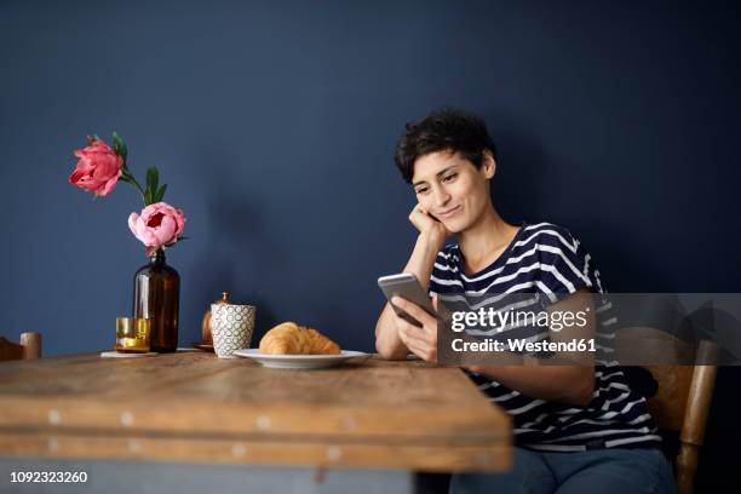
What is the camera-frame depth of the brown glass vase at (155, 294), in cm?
150.4
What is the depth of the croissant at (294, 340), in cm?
119.3
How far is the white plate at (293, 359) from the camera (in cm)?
108.9
